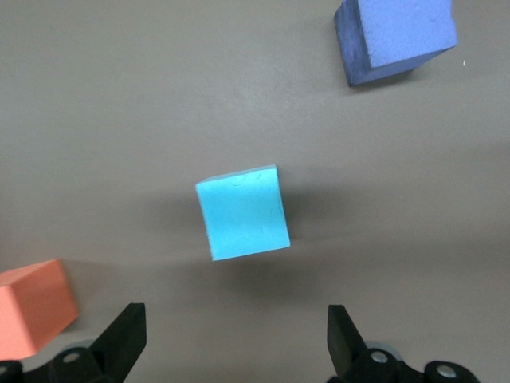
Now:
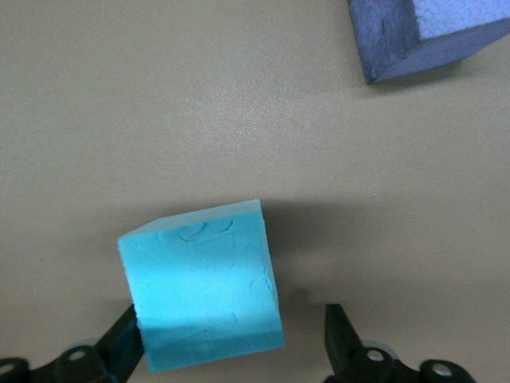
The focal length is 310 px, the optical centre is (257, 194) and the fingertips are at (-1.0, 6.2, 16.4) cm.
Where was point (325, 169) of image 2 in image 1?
[320, 144]
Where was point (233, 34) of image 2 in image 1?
[259, 53]
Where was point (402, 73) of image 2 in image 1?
[371, 79]
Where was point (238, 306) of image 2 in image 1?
[264, 223]
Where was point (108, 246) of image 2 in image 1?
[181, 202]
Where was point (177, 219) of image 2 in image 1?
[226, 175]
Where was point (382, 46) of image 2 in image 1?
[354, 65]
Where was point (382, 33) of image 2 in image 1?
[354, 57]
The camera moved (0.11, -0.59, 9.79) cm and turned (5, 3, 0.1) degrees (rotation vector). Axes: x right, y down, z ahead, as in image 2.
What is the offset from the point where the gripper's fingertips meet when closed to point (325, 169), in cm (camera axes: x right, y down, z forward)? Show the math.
Same point in image 1: (320, 144)
Lens distortion: small
Corrected for the turn = (320, 144) rotated by (-5, -3, -0.1) degrees = (303, 172)
Shift in x = 303 - 325 = -22 px
Pixels from centre = 303 - 257 = 46 px
Depth = (focal length * move right - pixels from centre * move ahead) / shift = (310 * 0.11 - 46 * 9.79) / (-22) = (34.1 - 450.34) / (-22) = -416.24 / (-22) = 18.9 cm
Right of the camera = (x - centre x) * depth / focal length = (325 - 257) * 18.9 / 310 = 4.1 cm
Down from the camera = (y - centre y) * depth / focal length = (169 - 194) * 18.9 / 310 = -1.5 cm
From the fingertips = (right, down, depth) - fingertips = (4.1, -1.5, 18.9) - (-1.0, 6.2, 16.4) = (5.1, -7.7, 2.5) cm
Is that point where the fingertips would close? no
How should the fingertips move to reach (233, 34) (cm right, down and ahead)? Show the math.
Same point in image 1: (259, 53)
Lens distortion: small
Corrected for the turn = (259, 53) rotated by (-5, -3, -0.1) degrees = (243, 84)
Shift in y = 84 - 34 = 50 px
Pixels from centre = 84 - 194 = -110 px
Depth = (focal length * move down - pixels from centre * move ahead) / shift = (310 * (-0.59) - (-110) * 9.79) / 50 = (-182.9 - (-1076.9)) / 50 = 894 / 50 = 17.9 cm
Right of the camera = (x - centre x) * depth / focal length = (233 - 257) * 17.9 / 310 = -1.4 cm
Down from the camera = (y - centre y) * depth / focal length = (34 - 194) * 17.9 / 310 = -9.2 cm
From the fingertips = (right, down, depth) - fingertips = (-1.4, -9.2, 17.9) - (-1.0, 6.2, 16.4) = (-0.4, -15.4, 1.5) cm
Is that point where the fingertips would close? no
